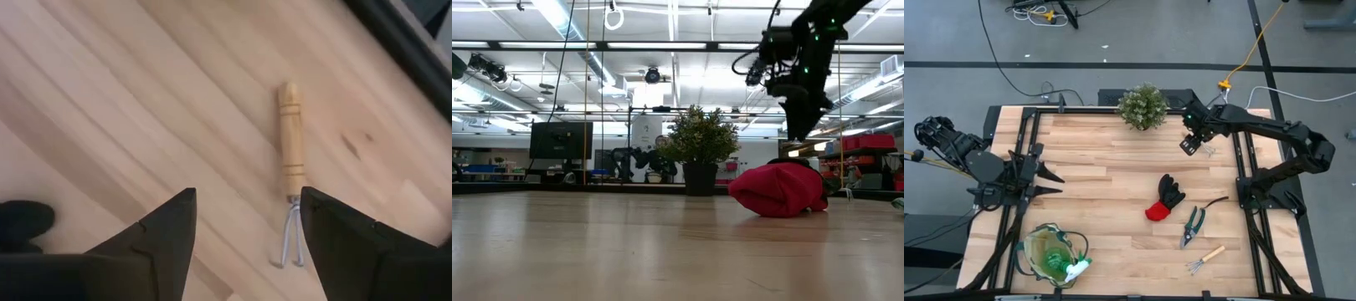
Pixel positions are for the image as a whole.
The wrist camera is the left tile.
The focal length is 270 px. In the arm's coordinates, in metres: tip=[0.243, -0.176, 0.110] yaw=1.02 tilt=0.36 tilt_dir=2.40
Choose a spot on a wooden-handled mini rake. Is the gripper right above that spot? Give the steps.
Wooden-handled mini rake: pixel (289, 187)
Where the gripper would land: (226, 172)
Offset right in the image ≈ 0.051 m
Offset up in the image ≈ -0.012 m
Image right, in the arm's axes = (cos(yaw), sin(yaw)) = (cos(1.02), sin(1.02)) = (0.523, 0.852)
Image up, in the arm's axes = (-sin(yaw), cos(yaw)) = (-0.852, 0.523)
Move = offset right · image right + offset up · image up = 0.051 · (0.523, 0.852) + (-0.012) · (-0.852, 0.523) = (0.037, 0.037) m
New position = tip + move = (0.243, -0.176) + (0.037, 0.037) = (0.280, -0.139) m
Length of the move = √(0.037² + 0.037²) = 0.052 m
Lined up (within 0.02 m)? 0.052 ≥ 0.02, so no
